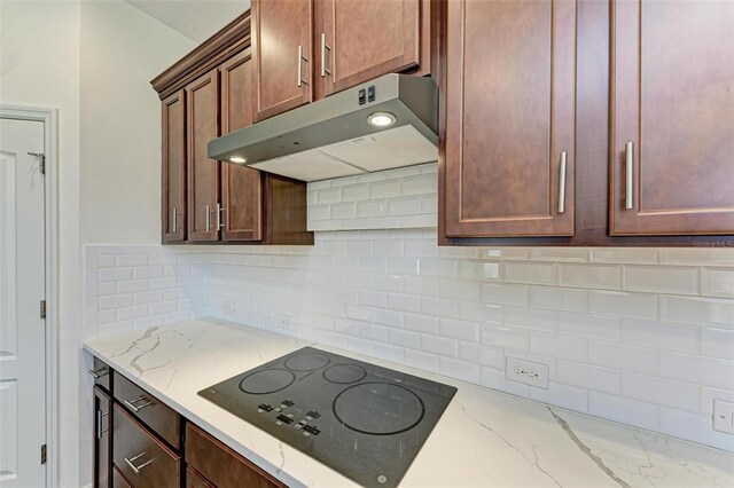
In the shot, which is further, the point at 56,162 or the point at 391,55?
the point at 56,162

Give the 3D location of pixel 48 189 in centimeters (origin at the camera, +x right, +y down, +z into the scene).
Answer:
(-166, -28, 165)

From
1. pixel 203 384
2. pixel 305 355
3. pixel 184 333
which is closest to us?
pixel 203 384

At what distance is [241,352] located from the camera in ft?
4.99

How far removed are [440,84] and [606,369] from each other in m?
0.96

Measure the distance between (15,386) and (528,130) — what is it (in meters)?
2.55

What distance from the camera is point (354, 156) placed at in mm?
1151

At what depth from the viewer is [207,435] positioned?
98 cm

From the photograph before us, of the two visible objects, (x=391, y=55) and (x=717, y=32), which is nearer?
(x=717, y=32)

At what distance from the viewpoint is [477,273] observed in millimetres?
1166

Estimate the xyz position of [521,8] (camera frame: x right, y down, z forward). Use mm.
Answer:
(367, -560, 754)

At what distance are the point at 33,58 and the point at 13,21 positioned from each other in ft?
0.56

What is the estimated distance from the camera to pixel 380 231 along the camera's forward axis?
1.41 m

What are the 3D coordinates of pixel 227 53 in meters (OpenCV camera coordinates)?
(-0.66, -0.90, 1.49)

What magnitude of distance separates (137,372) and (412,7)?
1.62 metres

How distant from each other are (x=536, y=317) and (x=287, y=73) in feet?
3.91

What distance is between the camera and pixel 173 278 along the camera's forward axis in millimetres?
2072

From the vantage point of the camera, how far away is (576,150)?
27.2 inches

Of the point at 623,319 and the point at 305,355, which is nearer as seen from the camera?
the point at 623,319

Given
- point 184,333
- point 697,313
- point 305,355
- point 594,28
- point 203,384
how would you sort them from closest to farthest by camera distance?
point 594,28 < point 697,313 < point 203,384 < point 305,355 < point 184,333

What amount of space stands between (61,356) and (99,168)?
1033 mm

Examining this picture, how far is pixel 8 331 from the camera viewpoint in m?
1.61

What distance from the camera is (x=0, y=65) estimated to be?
5.08 ft
